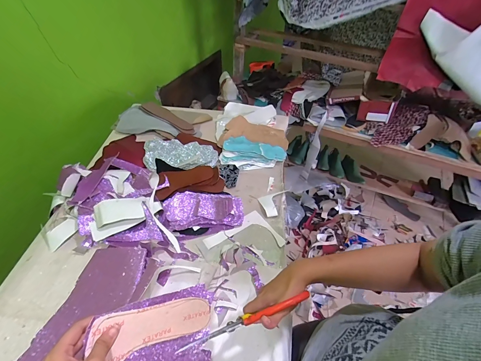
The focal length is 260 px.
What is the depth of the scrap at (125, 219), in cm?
62.8
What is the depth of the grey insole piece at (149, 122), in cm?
91.2
